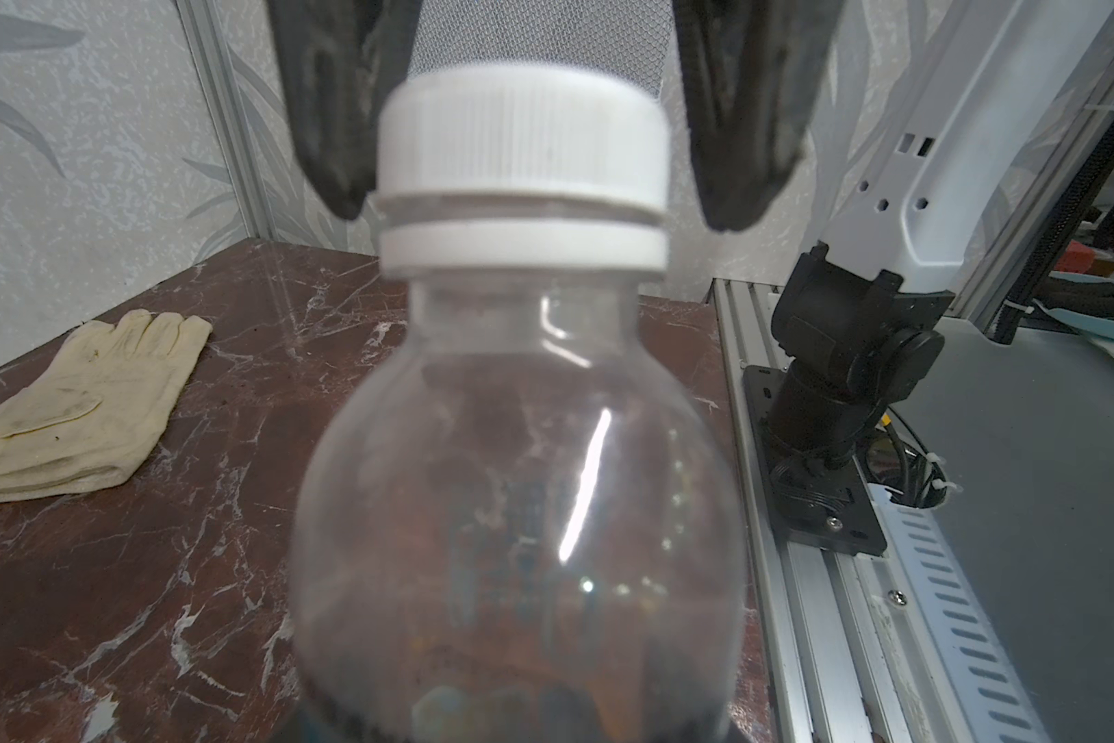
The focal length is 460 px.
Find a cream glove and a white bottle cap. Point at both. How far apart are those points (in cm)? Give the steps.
Cream glove: at (70, 435), depth ≈ 38.2 cm
White bottle cap: at (486, 129), depth ≈ 4.6 cm
Gap in the image plane ≈ 36.1 cm
Depth gap = 38.2 − 4.6 = 33.6 cm
Distance = √(gap in the image plane² + depth gap²) = √(36.1² + 33.6²) = 49.3 cm
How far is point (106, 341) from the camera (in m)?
0.481
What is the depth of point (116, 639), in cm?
26.8
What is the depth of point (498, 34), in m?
0.553
